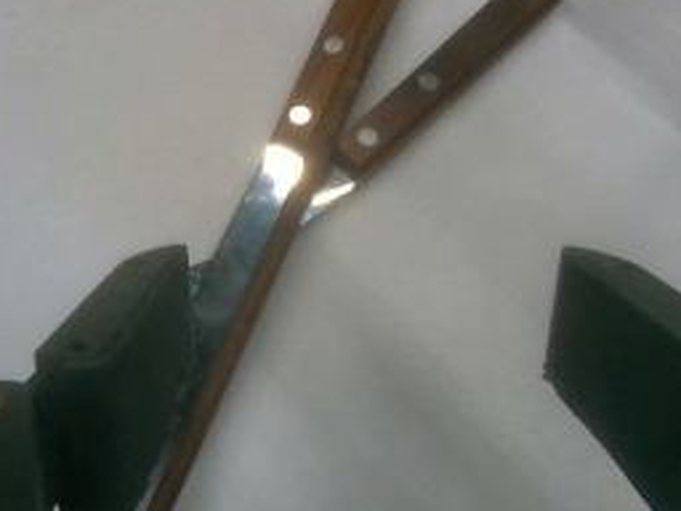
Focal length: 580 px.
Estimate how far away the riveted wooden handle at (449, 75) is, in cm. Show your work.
Actual span ≈ 1.4 cm
Endpoints: (432, 55), (462, 89)
Span in pixels = √((462 − 432)² + (89 − 55)²) = 45 px
Depth = focal length × actual span / span in pixels = 580 × 1.4 / 45 = 18.0 cm
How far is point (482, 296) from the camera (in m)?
0.16
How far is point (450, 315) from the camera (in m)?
0.16
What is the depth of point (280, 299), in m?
0.16
